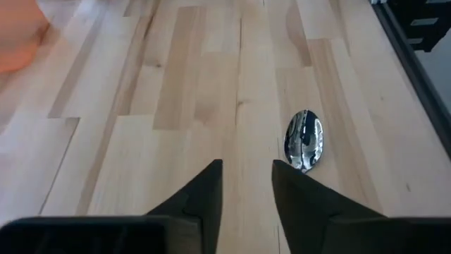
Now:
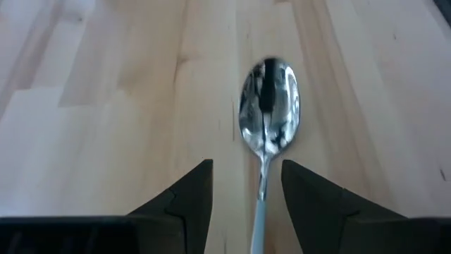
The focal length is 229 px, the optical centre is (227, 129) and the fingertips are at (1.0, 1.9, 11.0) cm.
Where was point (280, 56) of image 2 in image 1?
[307, 107]
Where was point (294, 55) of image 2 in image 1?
[316, 106]
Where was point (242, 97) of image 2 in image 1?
[287, 133]
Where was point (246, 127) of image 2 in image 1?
[290, 153]
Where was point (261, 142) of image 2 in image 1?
[300, 162]
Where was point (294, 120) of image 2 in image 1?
[319, 150]
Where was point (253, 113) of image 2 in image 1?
[294, 145]
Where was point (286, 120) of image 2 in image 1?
[315, 150]
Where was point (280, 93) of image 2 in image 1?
[312, 134]
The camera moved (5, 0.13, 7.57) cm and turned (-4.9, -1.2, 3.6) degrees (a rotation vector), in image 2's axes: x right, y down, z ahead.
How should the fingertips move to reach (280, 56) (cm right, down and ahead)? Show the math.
Match in image 1: (307, 107)
Lens distortion: small
With the camera's turn undone = (307, 107) rotated by (4.9, 1.2, -3.6) degrees = (311, 82)
Parallax in x = 311 - 280 = 31 px
Pixels from centre = 311 - 227 = 84 px
Depth = (focal length * move right - pixels from centre * move ahead) / parallax = (229 * 5 - 84 * 7.57) / 31 = (1145 - 635.88) / 31 = 509.12 / 31 = 16.4 cm
Right of the camera = (x - centre x) * depth / focal length = (280 - 227) * 16.4 / 229 = 3.8 cm
Down from the camera = (y - centre y) * depth / focal length = (56 - 129) * 16.4 / 229 = -5.2 cm
Offset = (right, down, depth) - fingertips = (3.8, -5.2, 16.4) - (1.0, 1.9, 11.0) = (2.8, -7.1, 5.4) cm
Is that point where the fingertips would close? no
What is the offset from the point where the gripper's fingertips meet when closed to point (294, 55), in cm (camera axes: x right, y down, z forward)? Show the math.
Match in image 1: (316, 106)
Lens distortion: small
With the camera's turn undone = (316, 106) rotated by (4.9, 1.2, -3.6) degrees = (321, 80)
Parallax in x = 321 - 294 = 27 px
Pixels from centre = 321 - 227 = 94 px
Depth = (focal length * move right - pixels from centre * move ahead) / parallax = (229 * 5 - 94 * 7.57) / 27 = (1145 - 711.58) / 27 = 433.42 / 27 = 16.1 cm
Right of the camera = (x - centre x) * depth / focal length = (294 - 227) * 16.1 / 229 = 4.7 cm
Down from the camera = (y - centre y) * depth / focal length = (55 - 129) * 16.1 / 229 = -5.2 cm
Offset = (right, down, depth) - fingertips = (4.7, -5.2, 16.1) - (1.0, 1.9, 11.0) = (3.7, -7.1, 5.1) cm
Is that point where the fingertips would close? no
